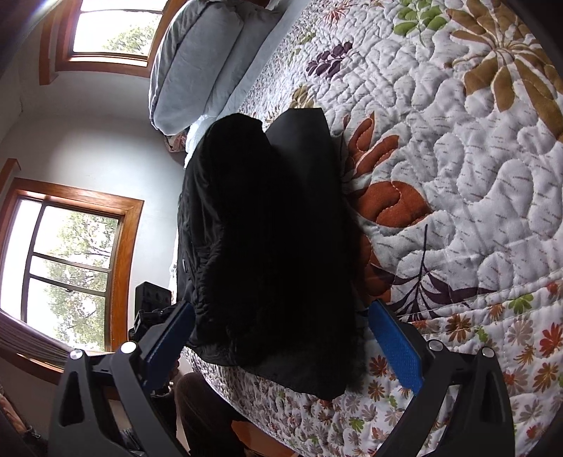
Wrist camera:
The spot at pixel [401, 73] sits 9.6 cm from the camera.
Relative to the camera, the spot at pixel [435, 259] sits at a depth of 8.3 cm.
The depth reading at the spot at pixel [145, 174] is 167.6 cm.
